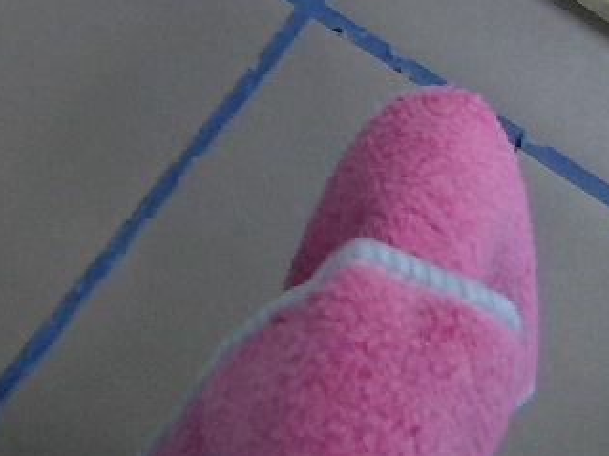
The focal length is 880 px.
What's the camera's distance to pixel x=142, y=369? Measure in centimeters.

I'd say 40.6 centimeters.

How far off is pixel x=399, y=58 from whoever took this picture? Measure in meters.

Around 0.450 meters.

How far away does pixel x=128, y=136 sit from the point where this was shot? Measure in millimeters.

The depth is 428 millimeters.

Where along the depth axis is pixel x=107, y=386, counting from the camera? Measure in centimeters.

Depth: 40.3 centimeters.

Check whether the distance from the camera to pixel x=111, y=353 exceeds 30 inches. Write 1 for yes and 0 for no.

0

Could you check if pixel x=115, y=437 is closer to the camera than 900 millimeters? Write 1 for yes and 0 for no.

1

